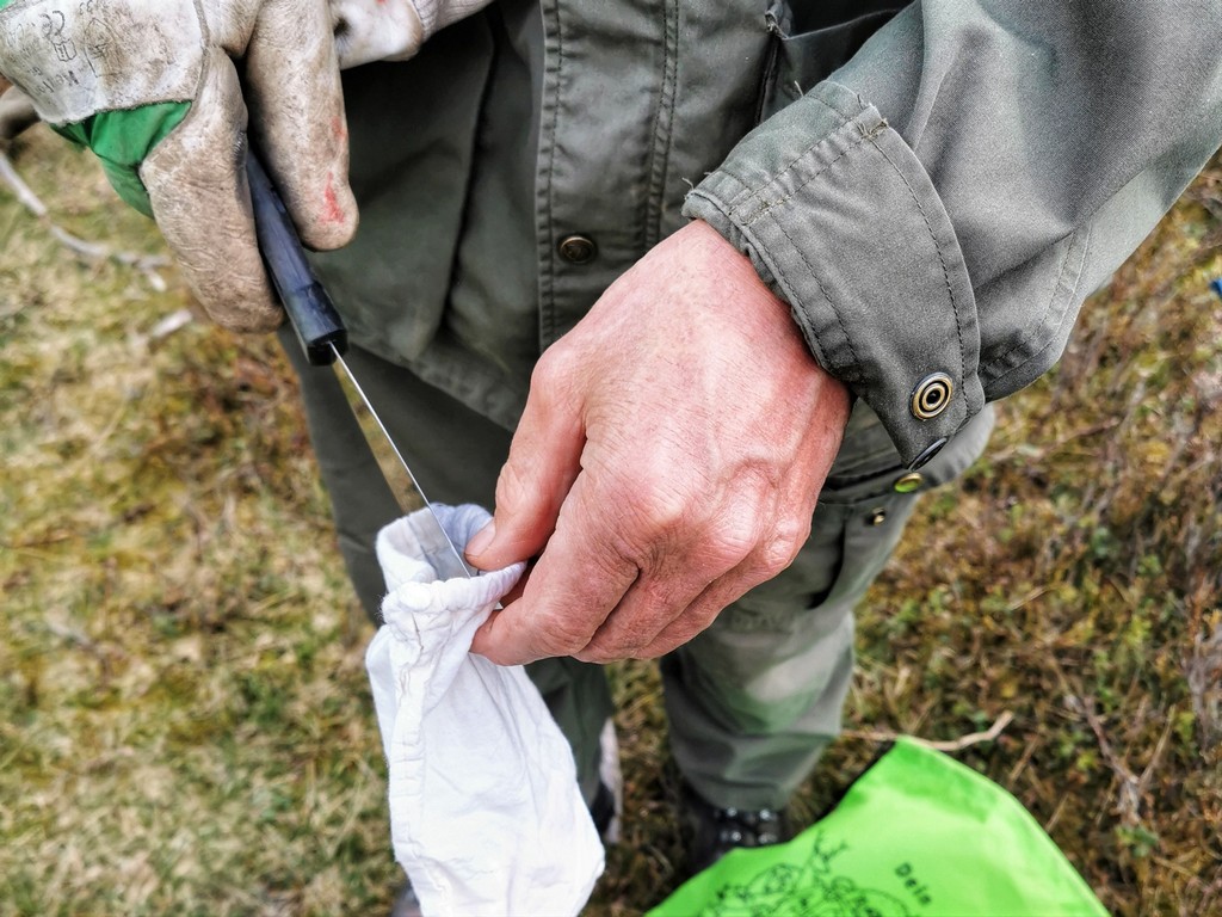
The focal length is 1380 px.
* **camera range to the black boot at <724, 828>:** 129.1 cm.
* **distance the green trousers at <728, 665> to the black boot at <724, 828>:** 24.3 cm.
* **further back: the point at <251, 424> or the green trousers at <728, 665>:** The point at <251, 424>.
